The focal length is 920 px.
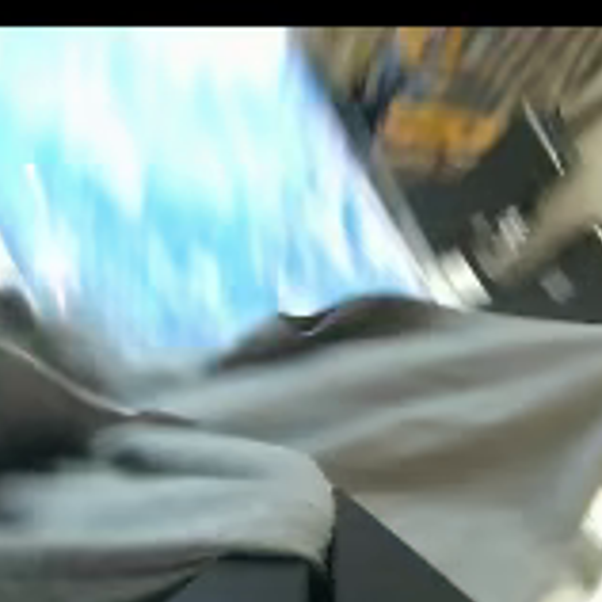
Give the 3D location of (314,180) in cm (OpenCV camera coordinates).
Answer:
(1.6, -14.0, 108.1)

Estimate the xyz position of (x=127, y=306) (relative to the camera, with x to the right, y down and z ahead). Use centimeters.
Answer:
(-14.2, 0.5, 75.5)

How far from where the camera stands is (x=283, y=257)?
949 millimetres

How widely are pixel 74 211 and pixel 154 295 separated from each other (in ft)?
0.318

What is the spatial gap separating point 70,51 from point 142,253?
0.243 meters

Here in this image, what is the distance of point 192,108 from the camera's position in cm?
99.8

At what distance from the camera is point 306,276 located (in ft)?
3.138

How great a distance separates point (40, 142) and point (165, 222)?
0.129 meters

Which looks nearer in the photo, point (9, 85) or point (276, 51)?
point (9, 85)

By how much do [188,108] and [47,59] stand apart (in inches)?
6.46

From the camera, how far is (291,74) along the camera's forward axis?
1194mm

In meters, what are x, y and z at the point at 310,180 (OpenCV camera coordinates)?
(0.011, -0.139, 1.076)

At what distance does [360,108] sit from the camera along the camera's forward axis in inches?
49.93

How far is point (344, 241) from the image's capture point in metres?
1.048

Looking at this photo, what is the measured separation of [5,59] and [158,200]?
0.182m

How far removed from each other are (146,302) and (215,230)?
0.490 ft

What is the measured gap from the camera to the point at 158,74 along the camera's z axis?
992mm

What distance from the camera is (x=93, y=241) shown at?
775 millimetres

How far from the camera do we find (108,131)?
2.880 feet
